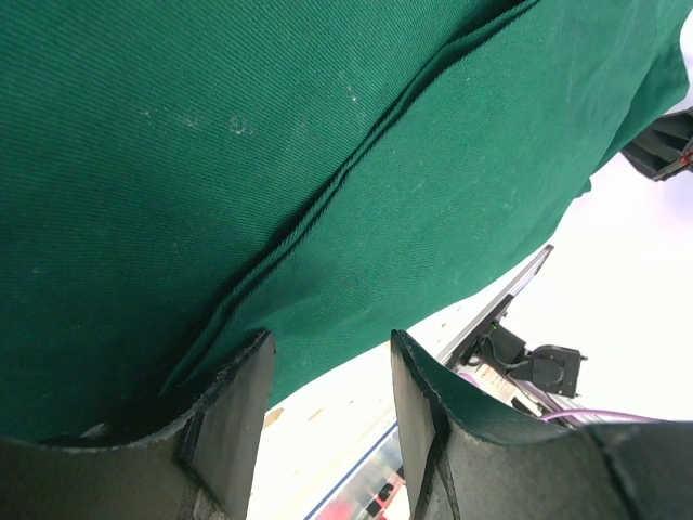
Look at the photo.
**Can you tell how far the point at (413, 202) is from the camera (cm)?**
15.5 cm

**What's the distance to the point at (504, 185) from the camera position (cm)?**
19.5 cm

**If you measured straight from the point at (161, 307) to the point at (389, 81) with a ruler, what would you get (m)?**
0.085 m

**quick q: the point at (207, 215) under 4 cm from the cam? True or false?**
false

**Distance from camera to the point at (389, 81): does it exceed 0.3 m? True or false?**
false

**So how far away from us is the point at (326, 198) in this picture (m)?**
0.123 m

